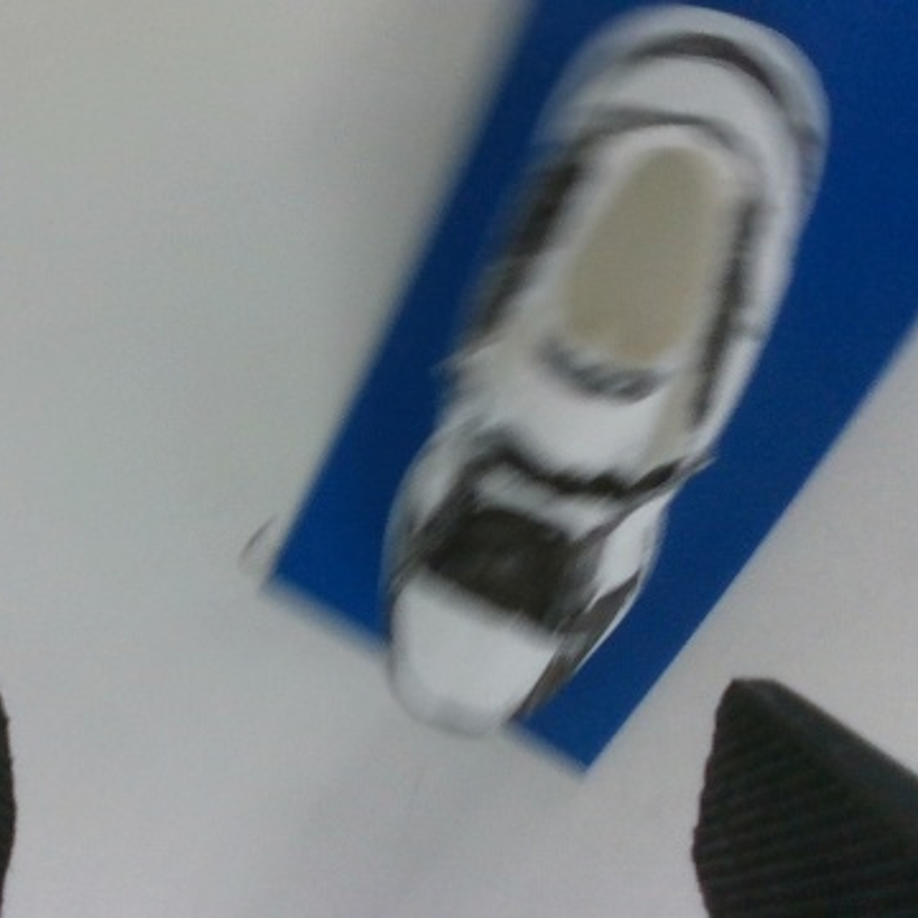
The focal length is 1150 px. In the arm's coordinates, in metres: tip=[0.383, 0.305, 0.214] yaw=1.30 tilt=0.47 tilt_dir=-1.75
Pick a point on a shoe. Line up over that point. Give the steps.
Shoe: at (529, 460)
Where the gripper would land: (630, 388)
Offset right in the picture ≈ -0.019 m
Offset up in the picture ≈ -0.019 m
Picture right, in the arm's axes = (cos(yaw), sin(yaw)) = (cos(1.30), sin(1.30)) = (0.267, 0.964)
Picture up, in the arm's axes = (-sin(yaw), cos(yaw)) = (-0.964, 0.267)
Move = offset right * picture right + offset up * picture up = -0.019 * (0.267, 0.964) + (-0.019) * (-0.964, 0.267) = (0.013, -0.023) m
Target = tip + move = (0.383, 0.305) + (0.013, -0.023) = (0.396, 0.282) m
Distance to move = sqrt(0.013^2 + (-0.023)^2) = 0.026 m
Lined up before the move (within 0.02 m)? 0.026 >= 0.02, so no
